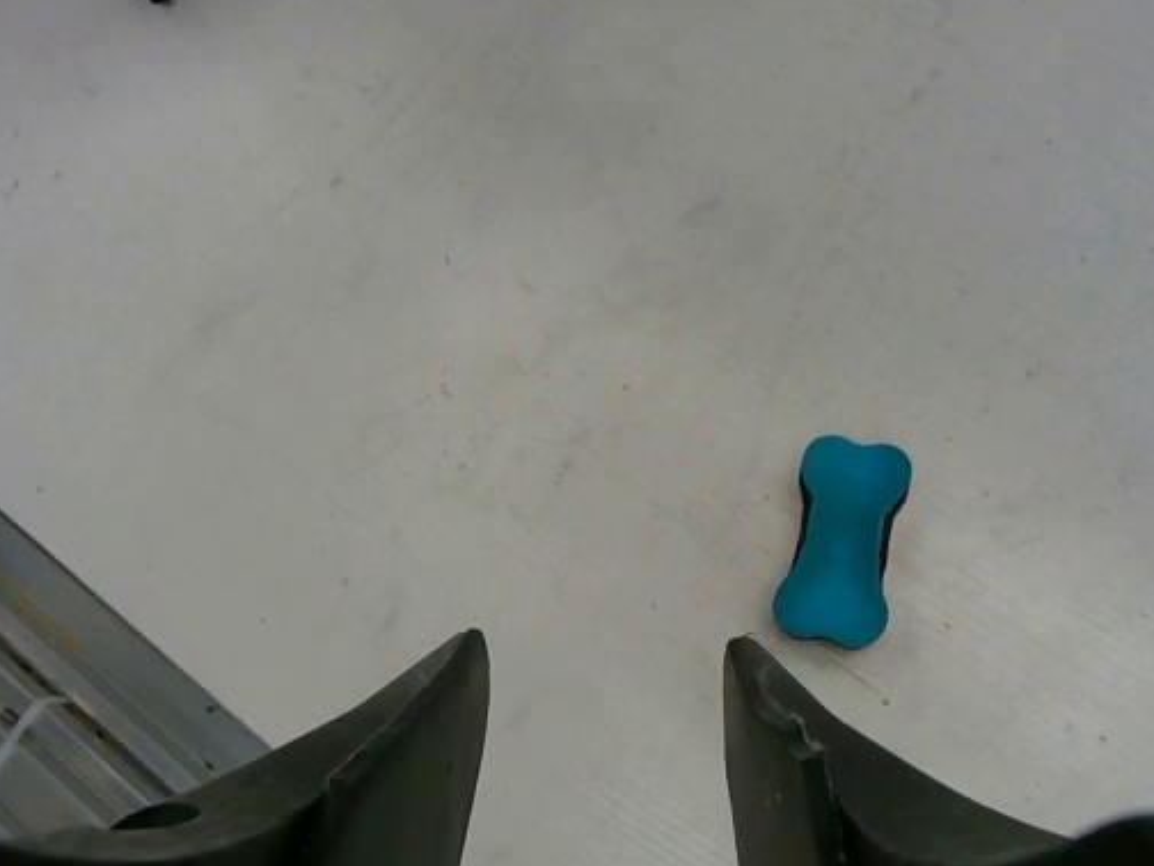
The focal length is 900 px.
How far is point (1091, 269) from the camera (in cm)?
33.4
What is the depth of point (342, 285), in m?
0.384
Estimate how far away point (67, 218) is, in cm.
41.4
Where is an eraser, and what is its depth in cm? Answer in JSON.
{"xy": [843, 541], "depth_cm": 31.0}
